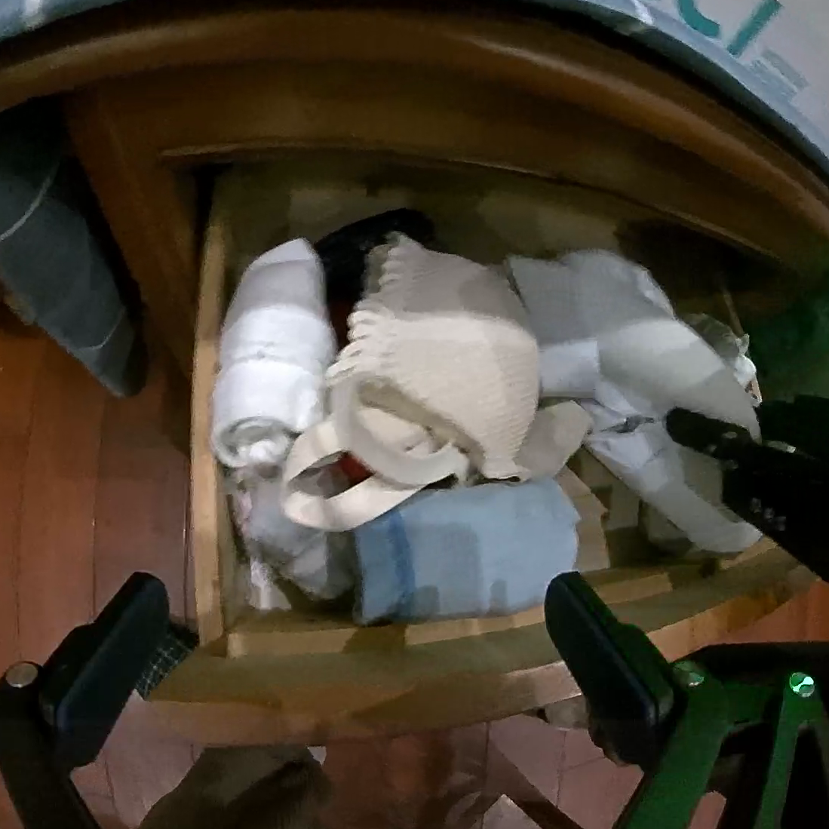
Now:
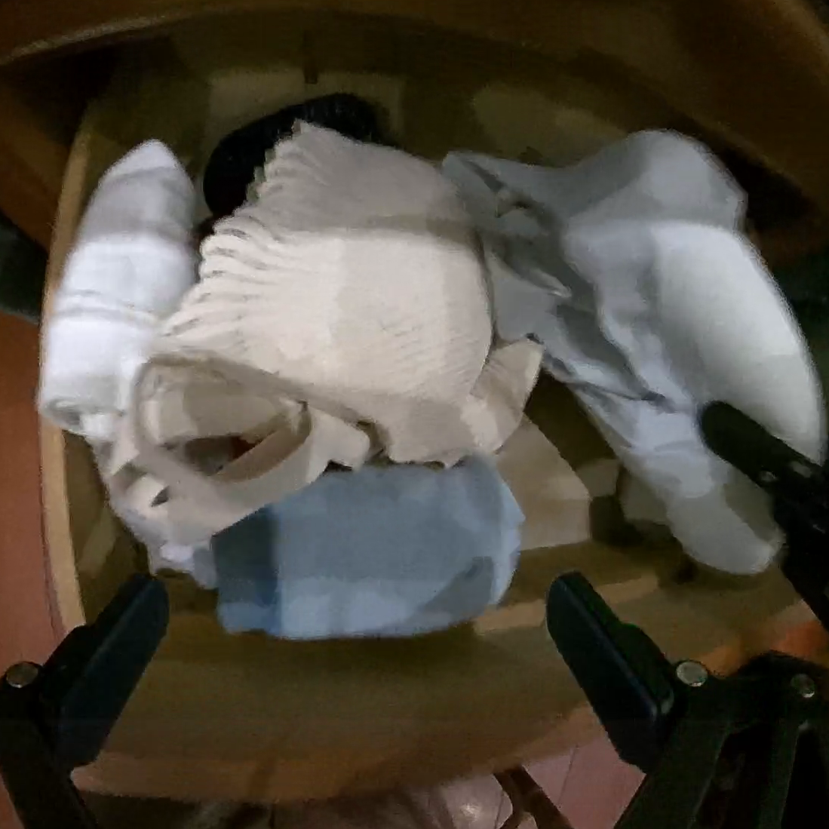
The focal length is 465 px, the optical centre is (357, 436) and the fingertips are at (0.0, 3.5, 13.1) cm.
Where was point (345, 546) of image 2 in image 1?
[454, 540]
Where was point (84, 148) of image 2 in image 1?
[218, 237]
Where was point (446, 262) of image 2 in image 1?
[512, 334]
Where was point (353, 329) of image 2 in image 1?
[458, 378]
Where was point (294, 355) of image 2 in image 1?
[421, 395]
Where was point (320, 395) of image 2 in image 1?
[440, 424]
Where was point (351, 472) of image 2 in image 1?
[453, 488]
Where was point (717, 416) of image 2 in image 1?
[677, 420]
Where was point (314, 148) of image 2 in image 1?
[411, 253]
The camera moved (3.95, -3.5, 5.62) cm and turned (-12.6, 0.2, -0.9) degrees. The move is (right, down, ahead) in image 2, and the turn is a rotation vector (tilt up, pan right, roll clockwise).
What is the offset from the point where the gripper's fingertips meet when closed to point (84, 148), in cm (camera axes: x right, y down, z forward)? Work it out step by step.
Match in image 1: (218, 237)
Lens distortion: too large to triangulate
Estimated depth ≈ 14.2 cm
Right of the camera ≈ -11.5 cm
Down from the camera ≈ -12.1 cm
Offset = (right, down, depth) - fingertips = (-11.5, -12.1, 14.2) - (0.0, 3.5, 13.1) = (-11.5, -15.6, 1.1) cm
If I closed now, would that point be between the fingertips? no
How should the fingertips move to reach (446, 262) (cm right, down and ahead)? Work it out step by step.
Match in image 1: (512, 334)
Lens distortion: too large to triangulate
Estimated depth ≈ 13.5 cm
Right of the camera ≈ 2.8 cm
Down from the camera ≈ -5.4 cm
Offset = (right, down, depth) - fingertips = (2.8, -5.4, 13.5) - (0.0, 3.5, 13.1) = (2.8, -8.9, 0.4) cm
If I closed now, would that point be between the fingertips? no
